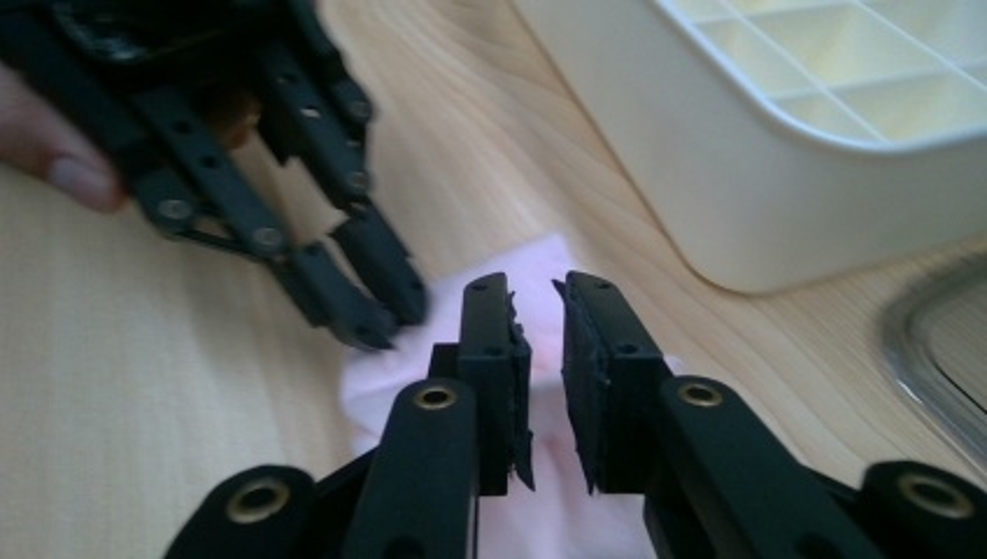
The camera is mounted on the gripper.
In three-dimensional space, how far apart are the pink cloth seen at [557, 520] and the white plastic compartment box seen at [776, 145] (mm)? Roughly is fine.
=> 123
